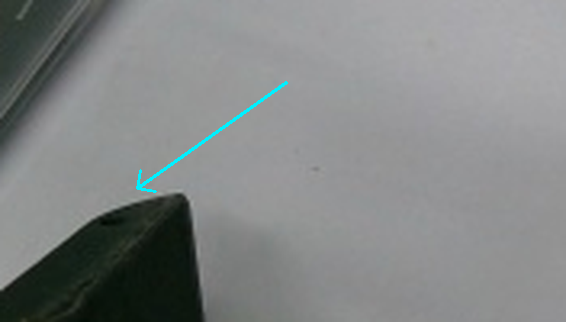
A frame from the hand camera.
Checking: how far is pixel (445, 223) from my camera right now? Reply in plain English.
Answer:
From the lens, pixel (445, 223) is about 10.4 cm away.
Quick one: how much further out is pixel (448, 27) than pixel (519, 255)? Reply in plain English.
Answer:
Along the optical axis, pixel (448, 27) is offset behind pixel (519, 255) by 2.4 cm.
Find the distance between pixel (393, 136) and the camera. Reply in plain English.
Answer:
In this image, the depth of pixel (393, 136) is roughly 11.4 cm.
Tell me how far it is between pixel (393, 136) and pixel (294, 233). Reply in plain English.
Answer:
A string stretched from pixel (393, 136) to pixel (294, 233) would measure 2.3 cm.
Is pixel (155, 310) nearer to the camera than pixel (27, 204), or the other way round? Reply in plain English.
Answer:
Out of pixel (27, 204) and pixel (155, 310), closest to the camera is pixel (155, 310).
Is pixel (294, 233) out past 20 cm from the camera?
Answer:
No
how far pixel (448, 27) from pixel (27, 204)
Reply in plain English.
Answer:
The distance separating pixel (448, 27) and pixel (27, 204) is roughly 7.5 cm.
